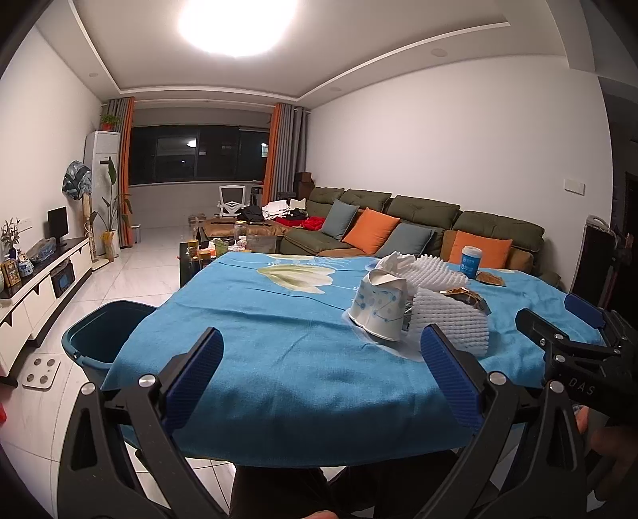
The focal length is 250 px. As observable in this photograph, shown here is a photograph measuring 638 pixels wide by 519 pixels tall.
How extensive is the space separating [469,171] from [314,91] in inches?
102.29

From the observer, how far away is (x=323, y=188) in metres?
3.42

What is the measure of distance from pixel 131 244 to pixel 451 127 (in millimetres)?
4461

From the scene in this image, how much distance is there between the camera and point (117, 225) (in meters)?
2.65

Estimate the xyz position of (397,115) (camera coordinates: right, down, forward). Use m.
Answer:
(0.869, -1.643, 2.325)

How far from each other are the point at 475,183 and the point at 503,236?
0.58 m

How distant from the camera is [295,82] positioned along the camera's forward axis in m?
2.85

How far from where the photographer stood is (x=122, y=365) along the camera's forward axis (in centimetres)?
17.2

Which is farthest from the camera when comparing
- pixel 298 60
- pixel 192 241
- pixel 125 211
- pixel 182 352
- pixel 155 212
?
pixel 155 212

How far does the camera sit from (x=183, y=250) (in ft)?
5.38

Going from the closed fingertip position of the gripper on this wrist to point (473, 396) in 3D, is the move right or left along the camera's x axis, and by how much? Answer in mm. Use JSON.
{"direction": "right", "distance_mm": 56}

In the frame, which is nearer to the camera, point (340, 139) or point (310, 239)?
point (310, 239)

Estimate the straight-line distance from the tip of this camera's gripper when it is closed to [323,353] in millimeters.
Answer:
143

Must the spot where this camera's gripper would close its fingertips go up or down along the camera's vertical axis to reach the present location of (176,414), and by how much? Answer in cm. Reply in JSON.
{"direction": "down", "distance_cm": 2.1}

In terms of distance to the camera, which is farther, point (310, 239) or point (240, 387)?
point (310, 239)

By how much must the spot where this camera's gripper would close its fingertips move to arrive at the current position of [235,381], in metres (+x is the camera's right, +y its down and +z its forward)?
(-0.078, 0.075, 0.064)

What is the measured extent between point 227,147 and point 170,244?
2.27 m

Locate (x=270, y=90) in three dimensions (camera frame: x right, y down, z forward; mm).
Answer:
(-787, -2673, 3121)

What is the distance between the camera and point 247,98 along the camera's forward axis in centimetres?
323.2

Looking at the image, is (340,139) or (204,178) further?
(204,178)

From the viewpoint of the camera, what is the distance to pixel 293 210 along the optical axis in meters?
3.30

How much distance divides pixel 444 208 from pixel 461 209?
18.0 cm

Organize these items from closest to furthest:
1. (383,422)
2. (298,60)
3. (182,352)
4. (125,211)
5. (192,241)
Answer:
(383,422) < (182,352) < (192,241) < (298,60) < (125,211)

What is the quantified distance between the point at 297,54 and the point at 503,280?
2.93 metres

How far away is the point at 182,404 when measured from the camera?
0.07 m

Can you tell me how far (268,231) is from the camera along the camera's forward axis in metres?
2.62

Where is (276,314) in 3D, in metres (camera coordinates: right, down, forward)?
(-0.061, 0.073, 0.325)
